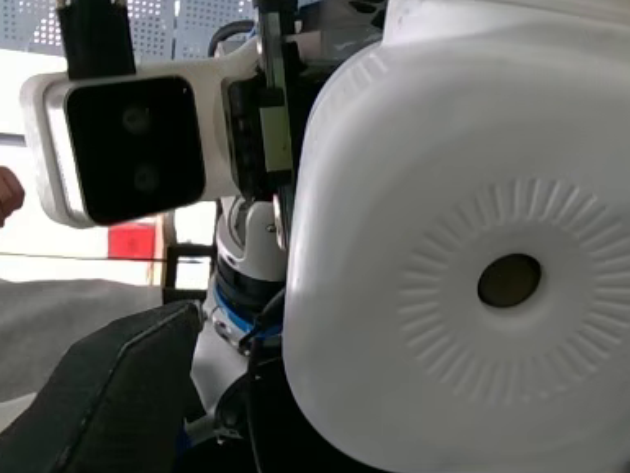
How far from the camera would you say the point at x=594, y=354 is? Approximately 3.2 inches.
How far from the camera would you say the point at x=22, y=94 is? Approximately 7.7 inches.
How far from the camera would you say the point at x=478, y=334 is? Approximately 3.2 inches.
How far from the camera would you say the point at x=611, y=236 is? Approximately 2.9 inches.
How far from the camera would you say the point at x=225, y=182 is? Approximately 8.2 inches.
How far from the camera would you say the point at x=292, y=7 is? Approximately 8.0 inches.
